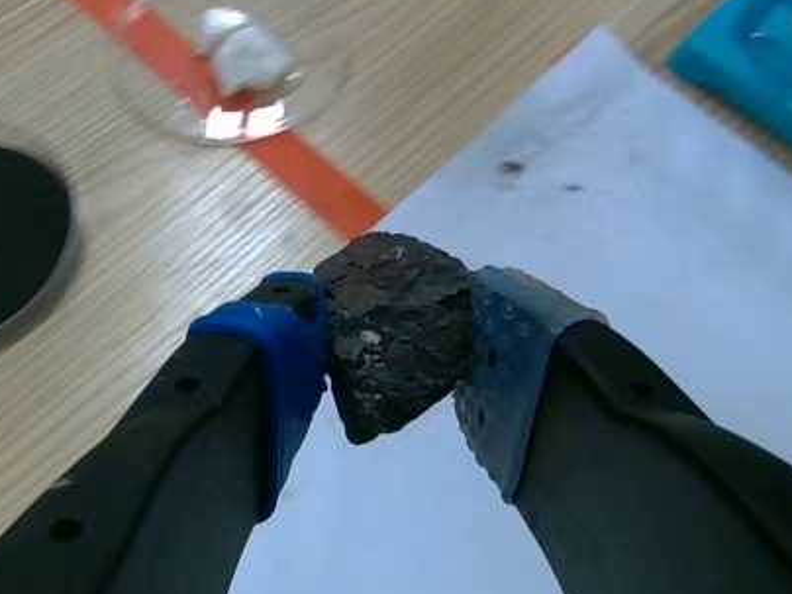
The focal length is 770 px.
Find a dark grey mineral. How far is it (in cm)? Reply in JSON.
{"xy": [400, 297], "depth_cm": 13.6}
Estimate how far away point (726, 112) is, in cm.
28.7
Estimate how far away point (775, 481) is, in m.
0.081
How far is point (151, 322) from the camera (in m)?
0.245
